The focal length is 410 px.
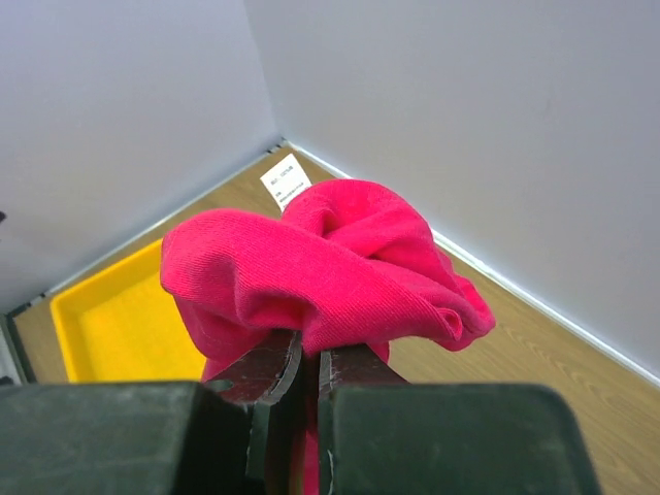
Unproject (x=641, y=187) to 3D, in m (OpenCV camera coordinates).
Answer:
(0.350, -0.072, 0.455)

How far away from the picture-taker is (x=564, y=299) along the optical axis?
64.7 cm

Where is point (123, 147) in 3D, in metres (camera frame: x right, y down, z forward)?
(-0.428, -0.211, 0.830)

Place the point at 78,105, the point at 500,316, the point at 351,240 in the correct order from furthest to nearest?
the point at 78,105 > the point at 500,316 > the point at 351,240

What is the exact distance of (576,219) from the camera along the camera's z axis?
0.543 m

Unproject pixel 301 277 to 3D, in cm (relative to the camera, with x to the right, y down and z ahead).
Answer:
(-0.7, 0.7, 10.1)

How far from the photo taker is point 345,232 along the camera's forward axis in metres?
0.135

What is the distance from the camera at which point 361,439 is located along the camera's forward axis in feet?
0.101

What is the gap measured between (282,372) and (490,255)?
0.704 metres

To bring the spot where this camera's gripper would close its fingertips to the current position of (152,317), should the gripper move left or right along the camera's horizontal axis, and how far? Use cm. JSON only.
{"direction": "left", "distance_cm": 33.0}

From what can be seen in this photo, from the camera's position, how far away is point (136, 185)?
894 mm

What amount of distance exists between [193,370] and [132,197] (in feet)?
1.455

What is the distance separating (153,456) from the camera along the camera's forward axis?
0.100 feet

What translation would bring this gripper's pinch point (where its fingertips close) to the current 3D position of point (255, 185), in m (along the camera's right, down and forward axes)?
(-0.174, -0.172, 0.806)

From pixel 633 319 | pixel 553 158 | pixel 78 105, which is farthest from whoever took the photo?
pixel 78 105

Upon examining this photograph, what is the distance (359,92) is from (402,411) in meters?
0.766

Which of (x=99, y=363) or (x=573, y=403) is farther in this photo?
(x=99, y=363)

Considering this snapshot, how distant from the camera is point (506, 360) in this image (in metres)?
0.628

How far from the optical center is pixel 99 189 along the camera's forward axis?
0.844 m

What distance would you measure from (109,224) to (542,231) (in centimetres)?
86.0

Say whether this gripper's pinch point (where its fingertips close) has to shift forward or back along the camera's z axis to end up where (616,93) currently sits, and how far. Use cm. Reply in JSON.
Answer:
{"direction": "forward", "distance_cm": 27.1}

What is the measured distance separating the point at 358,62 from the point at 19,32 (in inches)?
21.17

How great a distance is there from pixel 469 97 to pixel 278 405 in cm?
59.0

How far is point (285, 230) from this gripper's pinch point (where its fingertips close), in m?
0.048

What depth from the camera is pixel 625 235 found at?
1.655 feet

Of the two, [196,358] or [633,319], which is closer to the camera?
[633,319]

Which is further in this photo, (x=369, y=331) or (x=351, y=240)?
(x=351, y=240)
